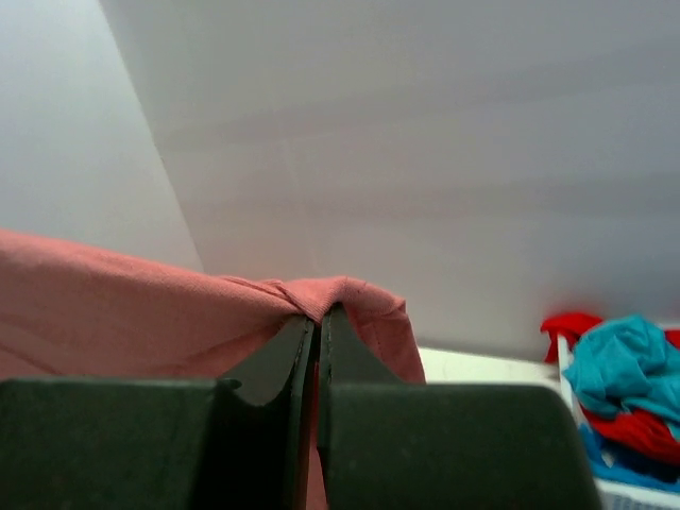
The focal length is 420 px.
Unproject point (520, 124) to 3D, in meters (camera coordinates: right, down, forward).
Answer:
(0.292, -0.222, 0.670)

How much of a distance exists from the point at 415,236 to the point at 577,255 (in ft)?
0.966

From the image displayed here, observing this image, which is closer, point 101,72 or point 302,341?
point 302,341

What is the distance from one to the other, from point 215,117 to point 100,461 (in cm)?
100.2

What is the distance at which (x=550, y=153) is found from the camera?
0.671m

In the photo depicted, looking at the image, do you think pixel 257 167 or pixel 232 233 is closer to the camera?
pixel 257 167

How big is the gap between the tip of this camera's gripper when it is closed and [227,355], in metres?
0.040

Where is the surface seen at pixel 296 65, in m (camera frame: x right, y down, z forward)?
(-0.083, -0.375, 0.791)

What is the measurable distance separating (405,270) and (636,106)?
19.21 inches

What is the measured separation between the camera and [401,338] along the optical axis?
164 millimetres

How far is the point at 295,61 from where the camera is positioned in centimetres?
78.7

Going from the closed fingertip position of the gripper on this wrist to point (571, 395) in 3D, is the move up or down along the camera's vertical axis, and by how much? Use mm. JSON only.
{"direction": "down", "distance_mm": 190}

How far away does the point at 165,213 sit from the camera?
107.9 centimetres

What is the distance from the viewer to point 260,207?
100.2cm

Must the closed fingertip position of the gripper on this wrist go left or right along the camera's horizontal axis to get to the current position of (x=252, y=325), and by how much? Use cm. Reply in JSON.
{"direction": "left", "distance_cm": 2.4}

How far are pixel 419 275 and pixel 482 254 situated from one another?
0.145 meters

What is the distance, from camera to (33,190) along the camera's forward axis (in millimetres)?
811

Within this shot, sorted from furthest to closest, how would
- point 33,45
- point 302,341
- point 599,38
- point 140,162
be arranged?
point 140,162 → point 33,45 → point 599,38 → point 302,341

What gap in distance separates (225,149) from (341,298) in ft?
2.994

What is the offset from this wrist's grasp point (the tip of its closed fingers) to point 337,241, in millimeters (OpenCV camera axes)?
(-1, -61, 798)

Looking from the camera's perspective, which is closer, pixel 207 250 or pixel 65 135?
pixel 65 135

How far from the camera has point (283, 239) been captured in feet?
3.343

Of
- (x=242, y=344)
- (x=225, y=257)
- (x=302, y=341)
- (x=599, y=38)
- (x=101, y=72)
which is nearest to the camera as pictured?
(x=302, y=341)

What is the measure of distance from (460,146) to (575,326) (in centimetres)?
38.4

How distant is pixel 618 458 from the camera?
0.601 metres

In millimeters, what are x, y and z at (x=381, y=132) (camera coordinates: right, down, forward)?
(78, -242, 780)

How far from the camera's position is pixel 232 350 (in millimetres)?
152
